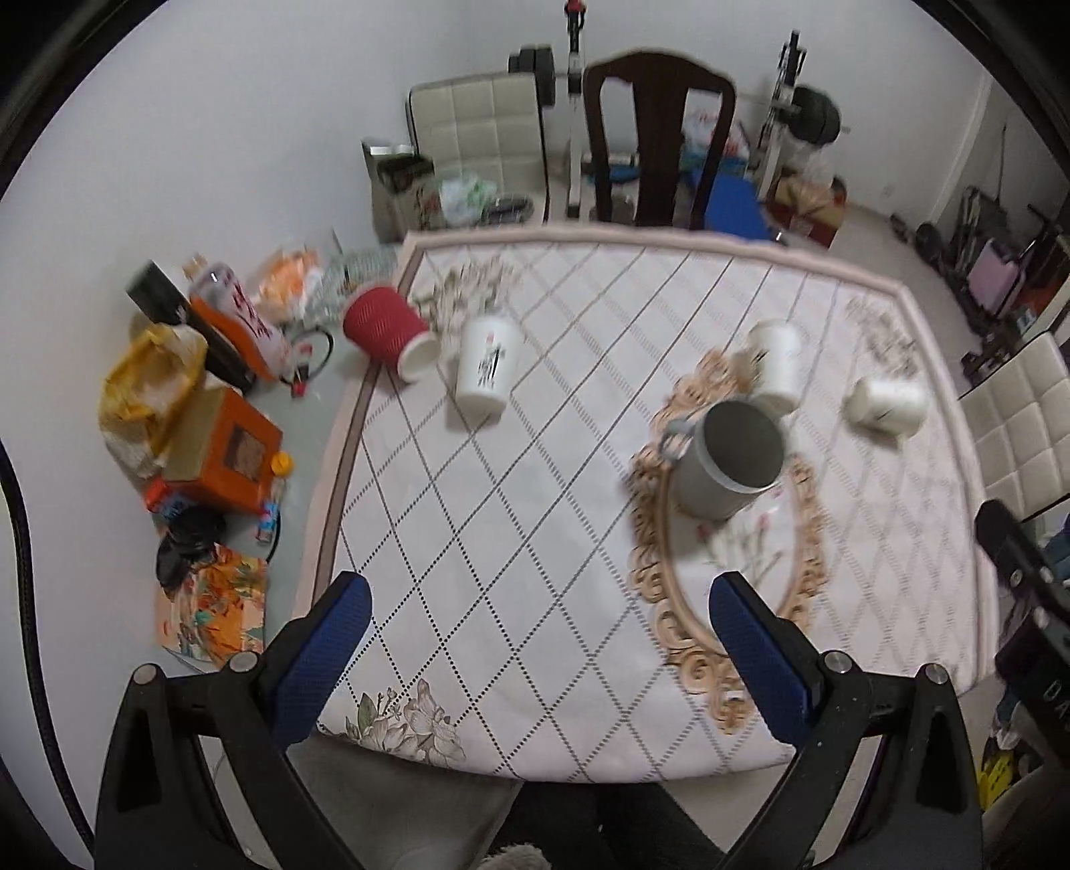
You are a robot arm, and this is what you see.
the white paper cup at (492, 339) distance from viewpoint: 400 millimetres
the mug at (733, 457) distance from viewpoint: 337 millimetres
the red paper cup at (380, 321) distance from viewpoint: 415 millimetres
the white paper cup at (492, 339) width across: 59 millimetres
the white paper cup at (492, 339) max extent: 103 millimetres
